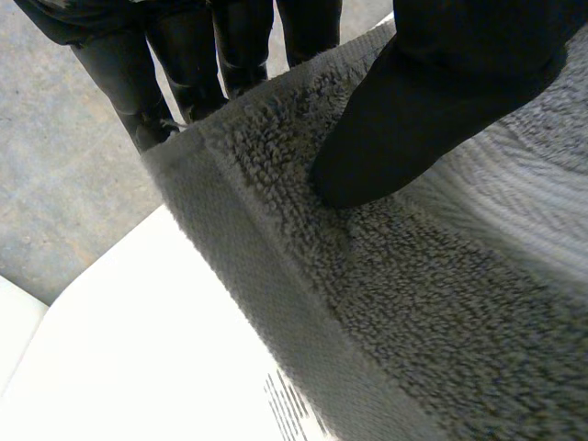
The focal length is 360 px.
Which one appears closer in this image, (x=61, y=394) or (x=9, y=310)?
(x=61, y=394)

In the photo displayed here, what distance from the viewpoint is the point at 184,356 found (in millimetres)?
247

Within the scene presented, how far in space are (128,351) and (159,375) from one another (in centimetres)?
6.4

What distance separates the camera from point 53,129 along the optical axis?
46.8cm

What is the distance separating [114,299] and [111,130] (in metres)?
0.24

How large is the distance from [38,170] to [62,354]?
0.25 m

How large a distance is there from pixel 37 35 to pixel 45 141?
0.13 metres

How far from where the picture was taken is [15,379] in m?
0.40

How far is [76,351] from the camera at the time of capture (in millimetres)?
355

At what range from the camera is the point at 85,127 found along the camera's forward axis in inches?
18.87

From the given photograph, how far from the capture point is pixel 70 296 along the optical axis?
49.3 cm

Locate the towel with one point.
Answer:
(386, 312)

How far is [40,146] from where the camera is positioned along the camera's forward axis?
470 mm

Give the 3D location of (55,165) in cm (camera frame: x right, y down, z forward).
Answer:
(-32.3, -7.8, 48.3)

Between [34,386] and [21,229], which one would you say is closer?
[34,386]

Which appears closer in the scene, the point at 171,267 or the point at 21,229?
the point at 171,267

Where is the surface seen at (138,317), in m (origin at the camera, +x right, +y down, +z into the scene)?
(-0.144, 0.086, 0.330)

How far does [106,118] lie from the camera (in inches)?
19.04
